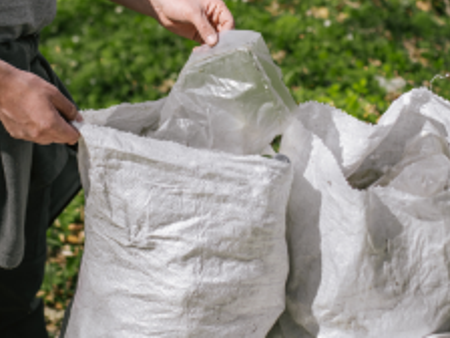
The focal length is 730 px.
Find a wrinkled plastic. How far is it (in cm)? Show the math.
Pixel: (228, 97)
Opposite edges: (153, 137), (278, 67)
Size in the image = sqrt((278 - 153)**2 + (137 - 67)**2) = 143 px
Physical size ~ 21.0 cm
Distance from the camera = focal length * physical size / size in the image = 730 * 21.0 / 143 = 107.2 cm
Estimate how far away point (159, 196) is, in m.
0.930
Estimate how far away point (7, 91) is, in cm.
90.1
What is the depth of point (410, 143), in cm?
108.3
